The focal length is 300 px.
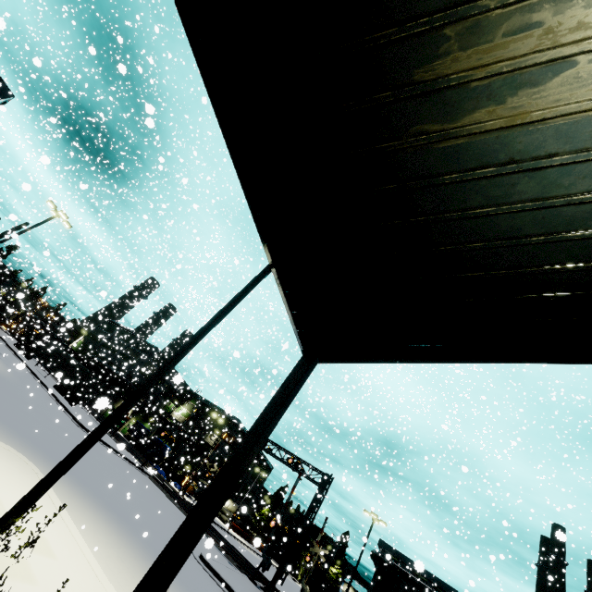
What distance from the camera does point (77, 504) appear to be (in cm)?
984

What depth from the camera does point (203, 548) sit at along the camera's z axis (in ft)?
64.2

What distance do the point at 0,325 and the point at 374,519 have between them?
259 feet

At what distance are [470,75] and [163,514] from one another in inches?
1009

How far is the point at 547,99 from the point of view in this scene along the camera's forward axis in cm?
282

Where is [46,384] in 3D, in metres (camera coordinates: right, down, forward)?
(-26.53, 9.40, 31.50)

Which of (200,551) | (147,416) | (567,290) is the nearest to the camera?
(567,290)

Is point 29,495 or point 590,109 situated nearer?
point 590,109

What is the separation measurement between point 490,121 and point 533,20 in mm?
752

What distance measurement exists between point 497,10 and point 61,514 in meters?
12.0

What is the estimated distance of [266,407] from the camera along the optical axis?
5.27 meters

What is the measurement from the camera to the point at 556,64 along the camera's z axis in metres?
2.65

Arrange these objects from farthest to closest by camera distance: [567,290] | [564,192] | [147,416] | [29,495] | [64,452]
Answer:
[147,416], [64,452], [29,495], [567,290], [564,192]

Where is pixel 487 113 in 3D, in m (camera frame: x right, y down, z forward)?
(1.93, -1.83, 2.97)

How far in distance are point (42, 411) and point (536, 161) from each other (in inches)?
1031

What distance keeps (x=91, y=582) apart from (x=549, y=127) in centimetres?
1029

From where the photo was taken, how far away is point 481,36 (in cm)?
263

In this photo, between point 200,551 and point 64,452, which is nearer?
point 64,452

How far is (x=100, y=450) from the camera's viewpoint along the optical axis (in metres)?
23.0

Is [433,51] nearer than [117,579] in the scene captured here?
Yes

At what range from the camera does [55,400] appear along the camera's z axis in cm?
2761

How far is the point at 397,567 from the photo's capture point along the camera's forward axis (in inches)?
1439

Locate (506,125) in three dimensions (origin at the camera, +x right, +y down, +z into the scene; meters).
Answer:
(2.14, -1.73, 3.00)
